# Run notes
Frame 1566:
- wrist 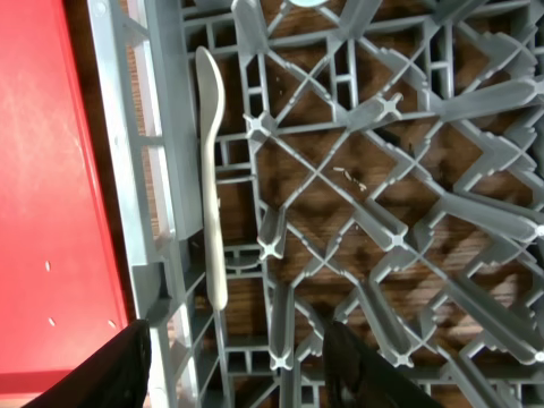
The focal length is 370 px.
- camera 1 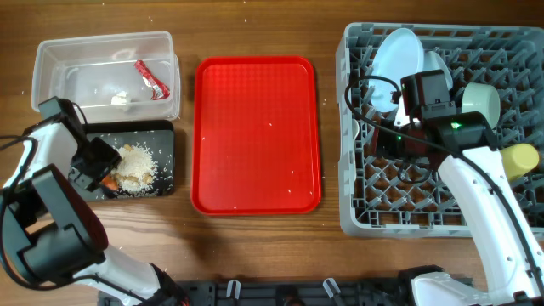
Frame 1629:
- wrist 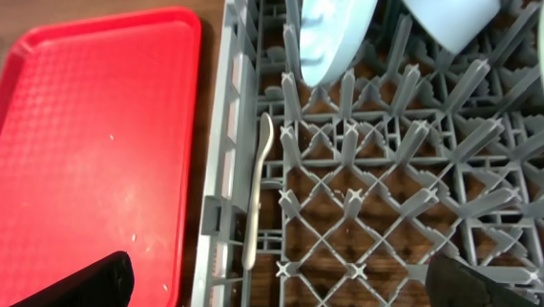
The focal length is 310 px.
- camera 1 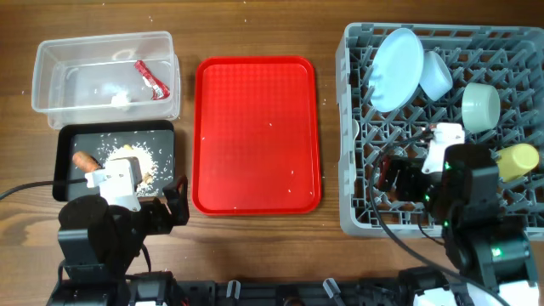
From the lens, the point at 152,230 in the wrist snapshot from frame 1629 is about 13.4 inches away.
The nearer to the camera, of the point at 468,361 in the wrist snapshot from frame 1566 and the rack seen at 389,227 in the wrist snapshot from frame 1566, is the rack seen at 389,227 in the wrist snapshot from frame 1566.
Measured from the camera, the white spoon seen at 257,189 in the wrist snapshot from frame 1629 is 12.0 inches away.
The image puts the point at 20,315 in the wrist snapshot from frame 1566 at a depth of 10.8 inches.
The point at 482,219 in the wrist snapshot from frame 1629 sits 10.8 inches from the camera.
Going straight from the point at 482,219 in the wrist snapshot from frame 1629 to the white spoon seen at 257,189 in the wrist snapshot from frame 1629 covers 8.3 inches.
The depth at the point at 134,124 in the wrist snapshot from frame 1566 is 6.1 inches.
